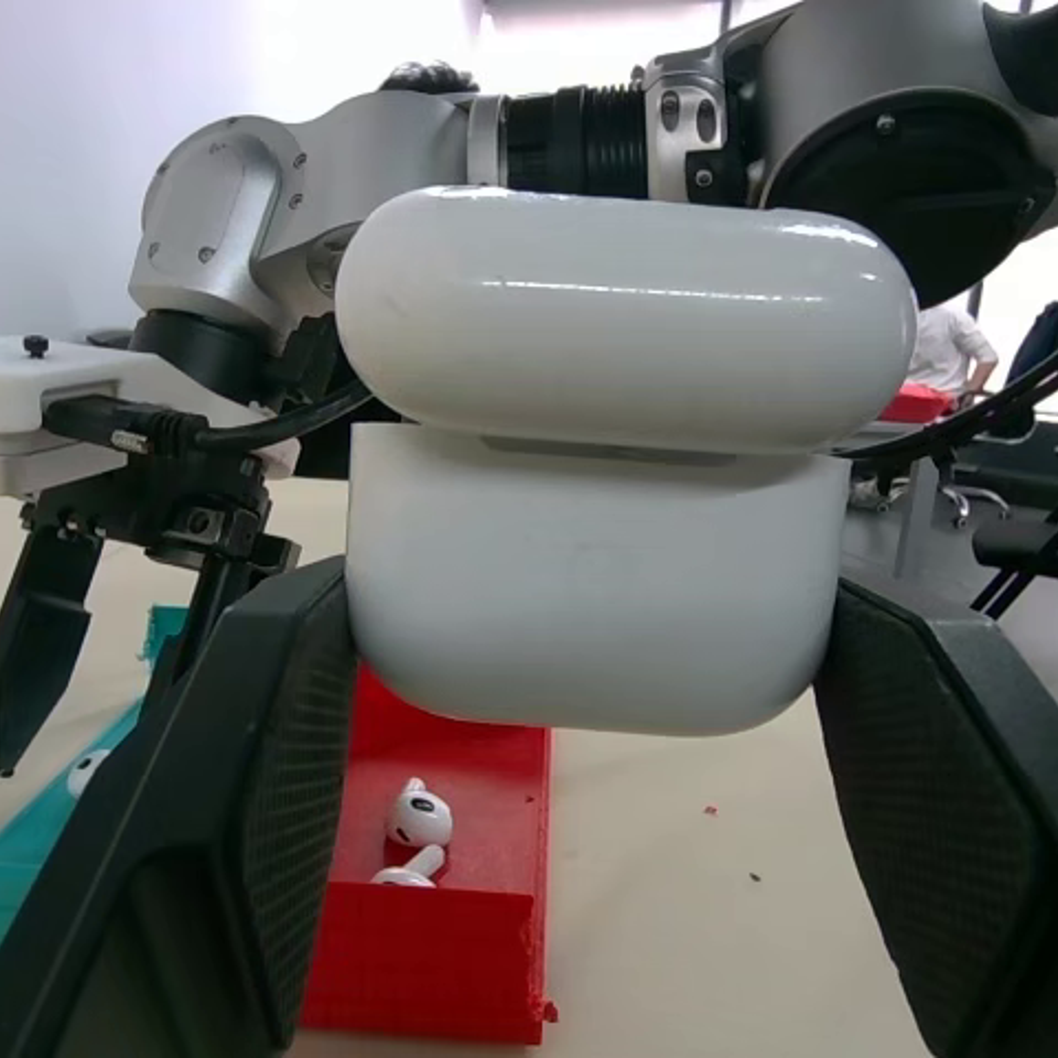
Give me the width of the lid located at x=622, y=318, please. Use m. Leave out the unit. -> 0.022
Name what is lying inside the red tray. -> White wireless earbuds.
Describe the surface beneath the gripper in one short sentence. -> It is a plain, cream-coloured tabletop with a few tiny specks on it.
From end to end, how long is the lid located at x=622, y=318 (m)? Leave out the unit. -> 0.050
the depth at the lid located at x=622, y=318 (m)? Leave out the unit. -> 0.072
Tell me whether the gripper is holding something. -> Yes, it is.
